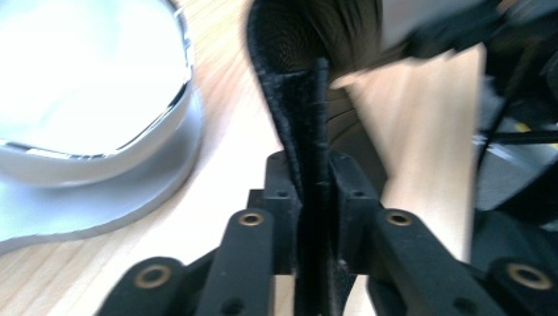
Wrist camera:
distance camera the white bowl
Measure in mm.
209 mm
